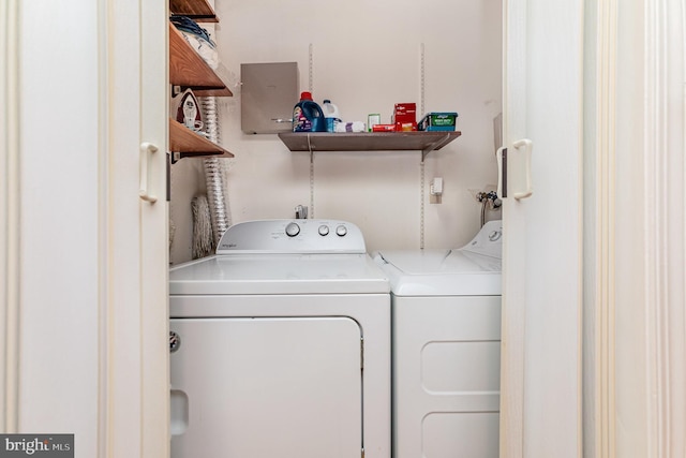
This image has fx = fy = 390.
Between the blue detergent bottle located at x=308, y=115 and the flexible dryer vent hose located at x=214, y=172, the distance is 535 millimeters.
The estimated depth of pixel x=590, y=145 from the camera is 898 millimeters.
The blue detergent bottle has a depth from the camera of 1881 millimeters.
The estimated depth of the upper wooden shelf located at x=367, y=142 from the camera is 1952 millimeters.
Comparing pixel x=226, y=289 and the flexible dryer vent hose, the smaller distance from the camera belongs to pixel x=226, y=289.
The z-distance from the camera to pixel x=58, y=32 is 912 millimeters.
